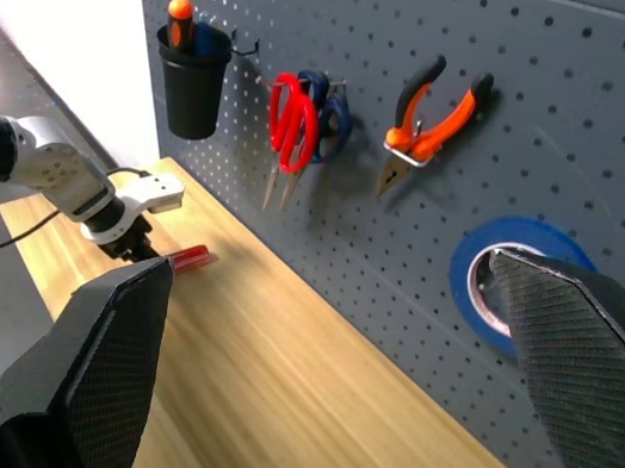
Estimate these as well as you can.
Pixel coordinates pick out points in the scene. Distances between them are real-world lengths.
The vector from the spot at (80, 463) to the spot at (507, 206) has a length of 34.7 cm.
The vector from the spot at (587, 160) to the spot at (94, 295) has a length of 31.4 cm.
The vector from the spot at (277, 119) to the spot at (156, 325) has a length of 39.4 cm.
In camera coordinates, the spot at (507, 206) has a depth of 35.5 cm.
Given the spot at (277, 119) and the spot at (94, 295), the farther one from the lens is the spot at (277, 119).
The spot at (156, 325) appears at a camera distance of 9.0 cm.
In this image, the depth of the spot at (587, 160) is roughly 30.2 cm.
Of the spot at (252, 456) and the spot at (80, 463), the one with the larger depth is the spot at (252, 456).
